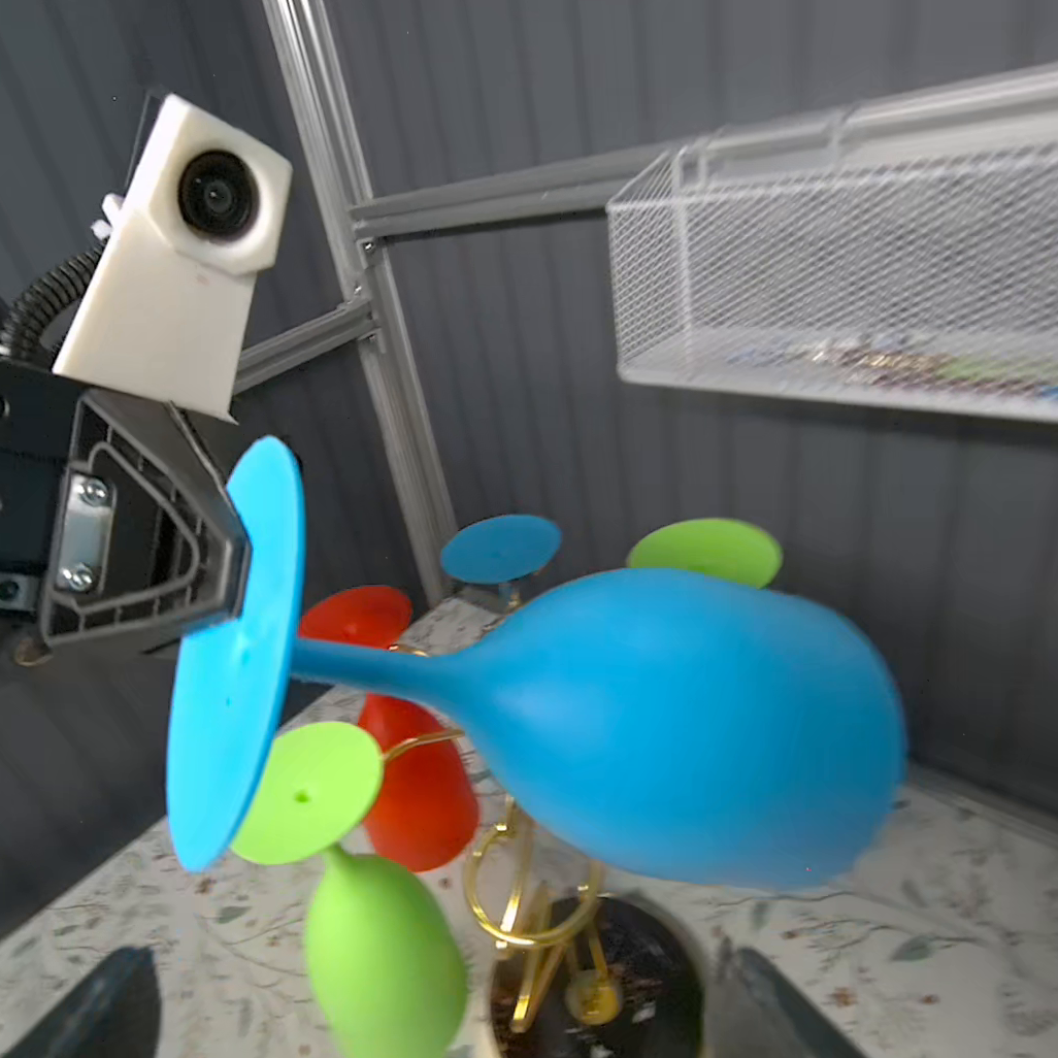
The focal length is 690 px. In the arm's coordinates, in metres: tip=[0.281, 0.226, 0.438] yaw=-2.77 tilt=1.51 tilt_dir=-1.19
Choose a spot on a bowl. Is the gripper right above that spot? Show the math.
Bowl: at (662, 727)
Going straight down, the gripper lands: below the picture
Offset right in the picture ≈ 0.049 m
Offset up in the picture ≈ 0.059 m
Picture right, in the arm's axes = (cos(yaw), sin(yaw)) = (cos(-2.77), sin(-2.77)) = (-0.932, -0.363)
Picture up, in the arm's axes = (-sin(yaw), cos(yaw)) = (0.363, -0.932)
Move = offset right × picture right + offset up × picture up = 0.049 × (-0.932, -0.363) + 0.059 × (0.363, -0.932) = (-0.024, -0.073) m
Target = tip + move = (0.281, 0.226) + (-0.024, -0.073) = (0.257, 0.153) m
Length of the move = √((-0.024)² + (-0.073)²) = 0.077 m
Lined up (within 0.02 m)? 0.077 ≥ 0.02, so no
